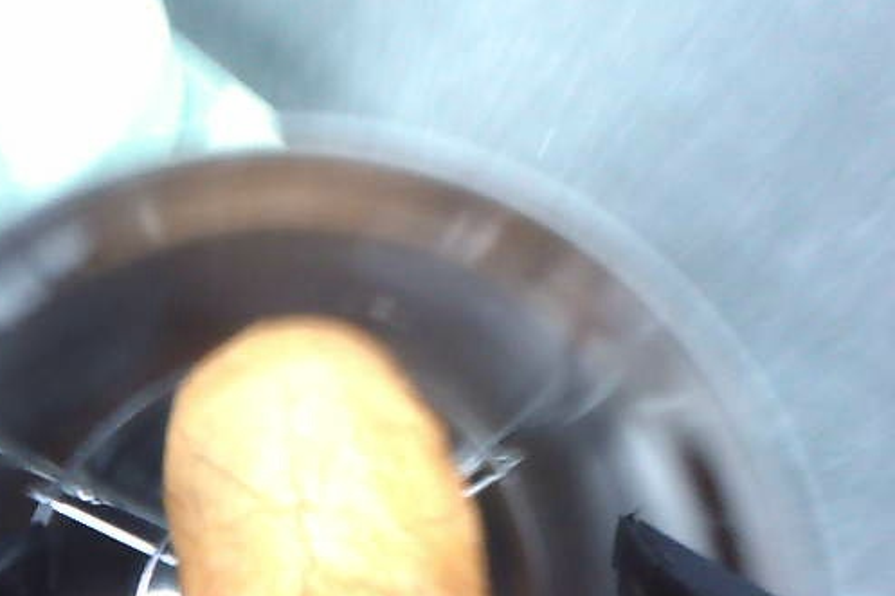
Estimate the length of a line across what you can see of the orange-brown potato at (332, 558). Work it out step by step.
Real size ≈ 5.0 cm
Edges: (178, 577), (484, 541)
Size in pixels = √((484 − 178)² + (577 − 541)²) = 308 px
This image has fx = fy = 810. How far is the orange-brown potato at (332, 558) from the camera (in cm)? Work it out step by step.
Depth = focal length × real size / size in pixels = 810 × 5.0 / 308 = 13.1 cm
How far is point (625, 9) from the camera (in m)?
0.289
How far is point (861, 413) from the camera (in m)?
0.276
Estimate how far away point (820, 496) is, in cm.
27.2
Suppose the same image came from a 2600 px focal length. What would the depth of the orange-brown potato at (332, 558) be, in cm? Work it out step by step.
Depth = focal length × real size / size in pixels = 2600 × 5.0 / 308 = 42.2 cm
